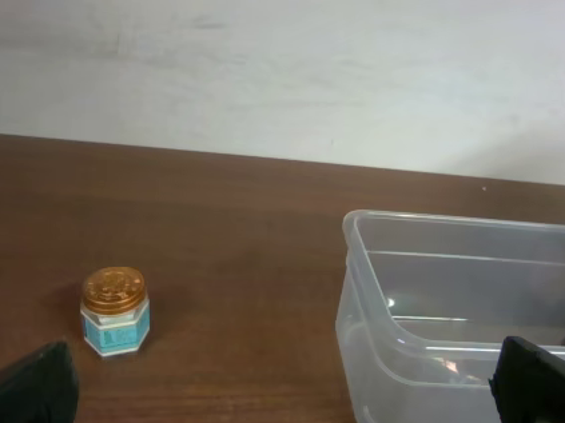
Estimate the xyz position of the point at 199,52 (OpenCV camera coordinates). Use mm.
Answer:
(-106, -204, 557)

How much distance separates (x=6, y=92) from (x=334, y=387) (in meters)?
0.55

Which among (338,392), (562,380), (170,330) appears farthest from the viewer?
(170,330)

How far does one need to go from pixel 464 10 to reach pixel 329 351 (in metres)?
0.48

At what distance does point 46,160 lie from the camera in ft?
1.76

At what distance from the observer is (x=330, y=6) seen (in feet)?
1.78

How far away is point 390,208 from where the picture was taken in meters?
0.55

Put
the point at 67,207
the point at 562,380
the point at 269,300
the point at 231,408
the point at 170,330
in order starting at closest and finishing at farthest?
the point at 562,380 → the point at 231,408 → the point at 170,330 → the point at 269,300 → the point at 67,207

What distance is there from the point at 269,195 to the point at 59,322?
27.8 cm

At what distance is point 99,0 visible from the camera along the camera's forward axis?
0.52 m

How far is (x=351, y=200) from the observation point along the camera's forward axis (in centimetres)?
55.1

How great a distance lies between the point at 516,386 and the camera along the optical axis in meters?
0.09

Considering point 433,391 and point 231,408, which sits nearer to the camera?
point 433,391

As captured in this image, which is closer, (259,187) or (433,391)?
(433,391)

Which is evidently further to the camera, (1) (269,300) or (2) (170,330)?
(1) (269,300)

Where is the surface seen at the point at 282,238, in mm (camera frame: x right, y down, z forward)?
(0, 28, 456)

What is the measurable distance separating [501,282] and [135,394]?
0.945 ft

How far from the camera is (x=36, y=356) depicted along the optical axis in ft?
0.28

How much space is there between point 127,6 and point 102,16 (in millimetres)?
34

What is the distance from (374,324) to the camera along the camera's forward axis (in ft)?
0.76

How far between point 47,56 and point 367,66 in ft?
1.35

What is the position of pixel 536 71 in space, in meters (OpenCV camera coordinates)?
(0.360, -0.199, 0.604)

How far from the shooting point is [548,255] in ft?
1.11
